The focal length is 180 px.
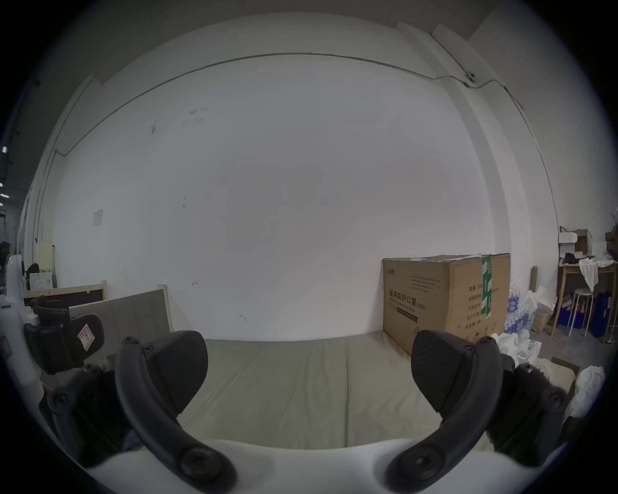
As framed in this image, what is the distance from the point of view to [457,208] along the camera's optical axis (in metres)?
1.18

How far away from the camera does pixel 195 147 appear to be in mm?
1105

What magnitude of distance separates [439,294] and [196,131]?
6.240 ft

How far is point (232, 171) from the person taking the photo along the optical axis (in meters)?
1.11

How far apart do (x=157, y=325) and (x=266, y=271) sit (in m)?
0.85

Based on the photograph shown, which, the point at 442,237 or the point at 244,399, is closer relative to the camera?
the point at 244,399

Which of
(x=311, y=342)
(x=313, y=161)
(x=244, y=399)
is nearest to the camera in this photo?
(x=244, y=399)

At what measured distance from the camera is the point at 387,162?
1.16m

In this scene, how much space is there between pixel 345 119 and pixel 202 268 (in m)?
1.49

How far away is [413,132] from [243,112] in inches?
55.66

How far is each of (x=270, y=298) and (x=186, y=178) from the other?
1.06m

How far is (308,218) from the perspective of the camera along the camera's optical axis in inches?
43.93

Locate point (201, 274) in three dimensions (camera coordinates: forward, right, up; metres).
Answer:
(1.068, -0.714, -0.178)

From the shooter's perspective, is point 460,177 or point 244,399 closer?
point 244,399

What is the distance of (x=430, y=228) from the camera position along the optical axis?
45.42 inches

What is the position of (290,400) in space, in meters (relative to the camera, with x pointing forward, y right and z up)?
(0.520, -0.069, -0.568)

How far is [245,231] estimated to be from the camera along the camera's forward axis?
43.07 inches

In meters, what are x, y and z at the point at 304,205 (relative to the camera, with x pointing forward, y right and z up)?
(1.118, -0.024, 0.264)

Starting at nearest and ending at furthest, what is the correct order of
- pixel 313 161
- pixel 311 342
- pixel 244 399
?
1. pixel 244 399
2. pixel 311 342
3. pixel 313 161

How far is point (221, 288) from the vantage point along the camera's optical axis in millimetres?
1073

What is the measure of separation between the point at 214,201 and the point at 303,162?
2.138ft

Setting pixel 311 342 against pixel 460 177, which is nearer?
pixel 311 342

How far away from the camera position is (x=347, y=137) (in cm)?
115.4
